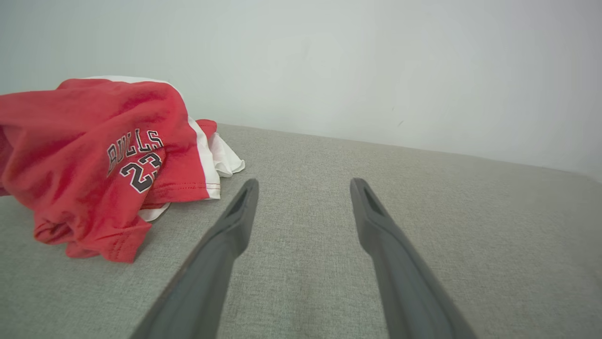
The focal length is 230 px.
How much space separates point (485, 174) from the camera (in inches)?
14.84

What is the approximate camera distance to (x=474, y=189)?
0.33m

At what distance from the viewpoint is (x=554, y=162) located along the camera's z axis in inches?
24.71

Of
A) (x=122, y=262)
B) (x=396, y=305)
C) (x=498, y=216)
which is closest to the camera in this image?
(x=396, y=305)

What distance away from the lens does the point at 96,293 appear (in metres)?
0.17

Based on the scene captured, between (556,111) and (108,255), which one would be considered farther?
(556,111)

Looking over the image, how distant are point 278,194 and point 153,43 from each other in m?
0.52

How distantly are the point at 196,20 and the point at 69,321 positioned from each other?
22.12 inches

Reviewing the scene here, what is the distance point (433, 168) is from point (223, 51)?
50.4cm

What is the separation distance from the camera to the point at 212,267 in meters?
0.07

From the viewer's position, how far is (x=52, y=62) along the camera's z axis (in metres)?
0.53

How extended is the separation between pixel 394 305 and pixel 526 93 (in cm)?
75.0

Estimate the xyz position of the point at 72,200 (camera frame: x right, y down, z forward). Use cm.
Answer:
(-16.8, 1.5, 15.9)

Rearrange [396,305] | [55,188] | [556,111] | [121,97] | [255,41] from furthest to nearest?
[556,111]
[255,41]
[121,97]
[55,188]
[396,305]

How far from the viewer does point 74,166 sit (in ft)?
0.54

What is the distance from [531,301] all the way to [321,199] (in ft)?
0.72

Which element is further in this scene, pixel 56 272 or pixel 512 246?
pixel 512 246

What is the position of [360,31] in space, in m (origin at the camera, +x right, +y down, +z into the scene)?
(0.125, -0.319, 0.484)

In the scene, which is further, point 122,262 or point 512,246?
point 512,246

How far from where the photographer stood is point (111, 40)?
19.84 inches

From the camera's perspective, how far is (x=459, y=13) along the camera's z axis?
45.8 cm

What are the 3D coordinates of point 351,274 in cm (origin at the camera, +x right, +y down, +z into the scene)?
(4.3, 8.3, 19.9)

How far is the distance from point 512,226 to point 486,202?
0.145 ft
